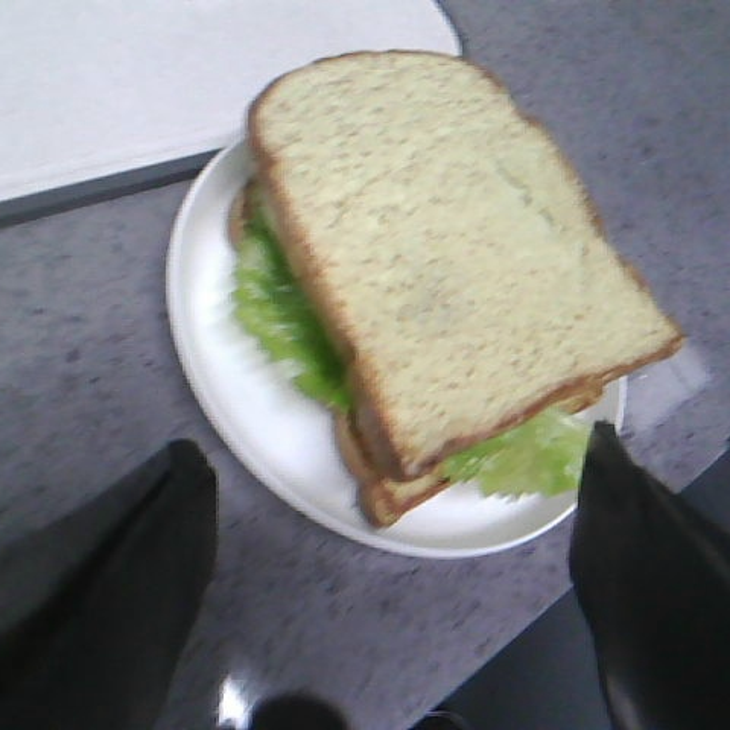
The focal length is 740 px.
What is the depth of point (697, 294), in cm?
37.9
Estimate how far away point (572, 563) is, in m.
0.117
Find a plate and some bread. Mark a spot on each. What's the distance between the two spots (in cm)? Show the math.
Plate: pixel (277, 429), depth ≈ 25.4 cm
Bread: pixel (472, 295), depth ≈ 23.2 cm
Gap across the image ≈ 7.9 cm
Depth gap = 25.4 − 23.2 = 2.2 cm
Total distance = √(gap across the image² + depth gap²) = √(7.9² + 2.2²) = 8.2 cm
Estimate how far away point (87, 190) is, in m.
0.256
